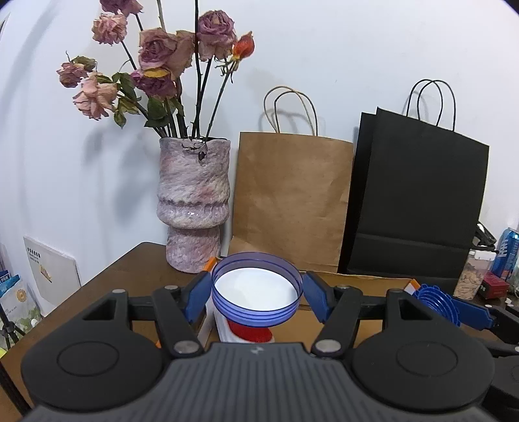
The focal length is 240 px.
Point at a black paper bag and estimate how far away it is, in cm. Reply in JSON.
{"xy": [418, 201], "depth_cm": 32.5}
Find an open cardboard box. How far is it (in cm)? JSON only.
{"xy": [357, 279], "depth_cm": 33.8}
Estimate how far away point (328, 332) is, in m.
0.067
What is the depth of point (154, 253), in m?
0.474
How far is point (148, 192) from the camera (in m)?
0.515
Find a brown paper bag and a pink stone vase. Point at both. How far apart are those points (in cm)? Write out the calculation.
Brown paper bag: pixel (292, 201), depth ≈ 40.0 cm
Pink stone vase: pixel (195, 208), depth ≈ 37.6 cm
Difference across the image ≈ 15.7 cm
Depth difference = 40.0 - 37.6 = 2.4 cm
Total distance = sqrt(difference across the image^2 + depth difference^2) = sqrt(15.7^2 + 2.4^2) = 15.9 cm
